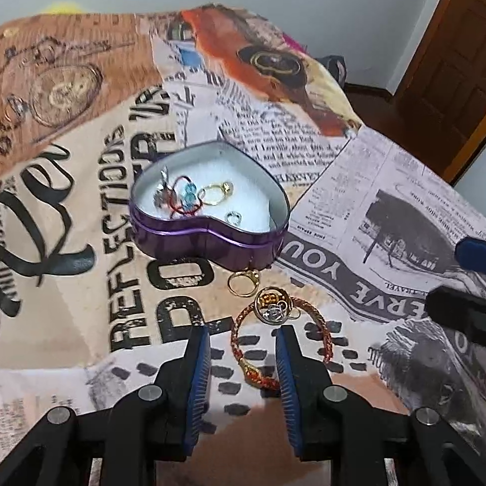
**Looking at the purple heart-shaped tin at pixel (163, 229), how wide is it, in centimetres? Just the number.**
10.1

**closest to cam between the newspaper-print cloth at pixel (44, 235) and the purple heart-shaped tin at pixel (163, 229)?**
purple heart-shaped tin

